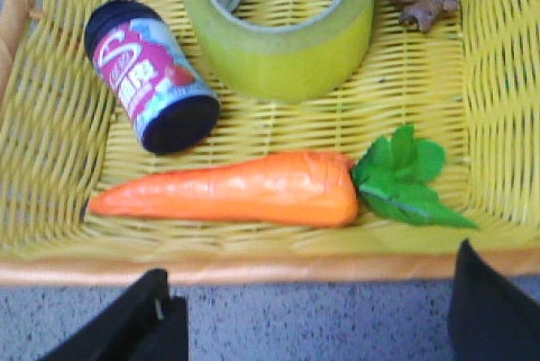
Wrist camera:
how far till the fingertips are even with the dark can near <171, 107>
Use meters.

Looks like 0.173 m.

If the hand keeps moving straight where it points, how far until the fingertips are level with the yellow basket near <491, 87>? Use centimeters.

Looks like 20.4 cm.

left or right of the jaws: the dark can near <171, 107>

That's left.

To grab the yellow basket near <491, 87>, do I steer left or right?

Right, I think.

